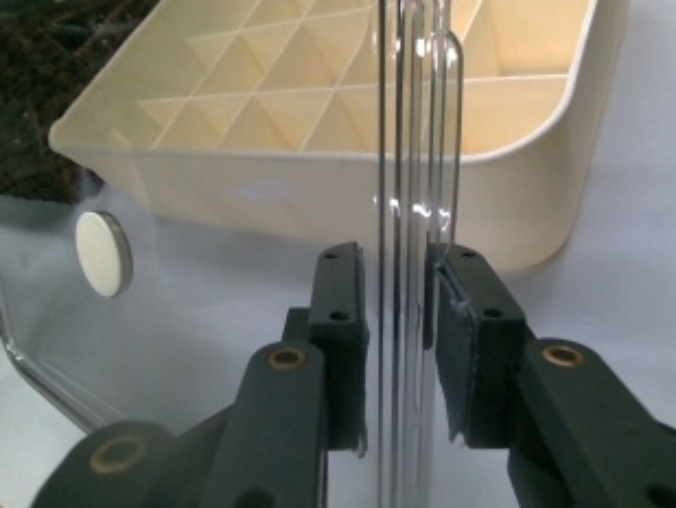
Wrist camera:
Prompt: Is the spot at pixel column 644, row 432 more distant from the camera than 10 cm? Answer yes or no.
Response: no

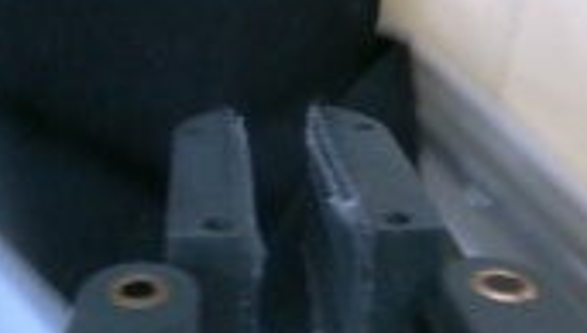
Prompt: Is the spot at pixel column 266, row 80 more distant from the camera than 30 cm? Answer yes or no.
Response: no

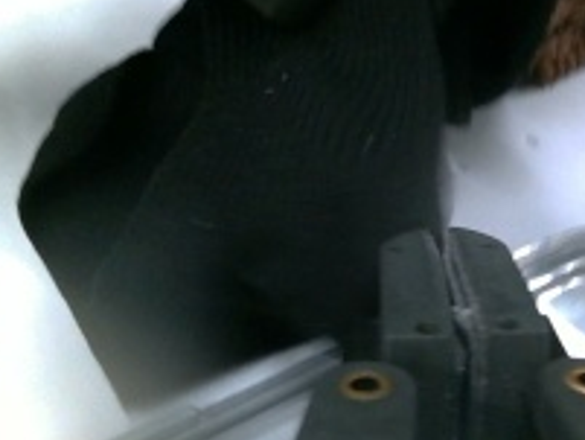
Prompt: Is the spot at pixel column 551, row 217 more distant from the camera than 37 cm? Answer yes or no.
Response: no

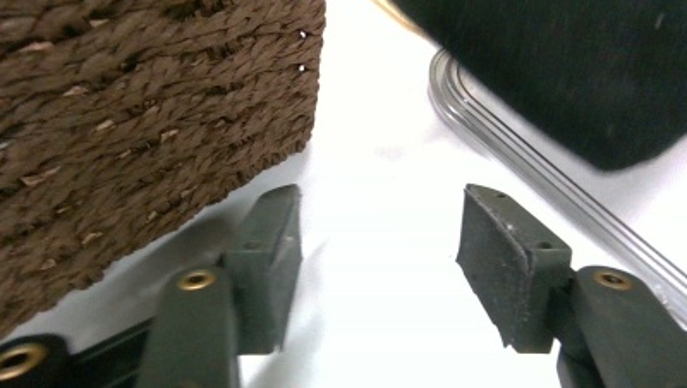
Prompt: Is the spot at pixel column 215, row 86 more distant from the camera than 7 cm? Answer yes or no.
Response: yes

